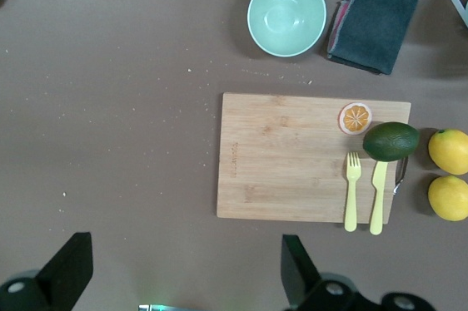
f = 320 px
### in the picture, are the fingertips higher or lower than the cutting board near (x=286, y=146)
In the picture, the fingertips appear lower than the cutting board near (x=286, y=146).

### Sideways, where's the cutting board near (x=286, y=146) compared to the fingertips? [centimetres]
Just about 14.8 cm right.

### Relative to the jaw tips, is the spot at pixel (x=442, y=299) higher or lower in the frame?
In the frame, the spot at pixel (x=442, y=299) appears lower than the jaw tips.

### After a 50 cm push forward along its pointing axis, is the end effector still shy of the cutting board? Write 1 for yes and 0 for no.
0

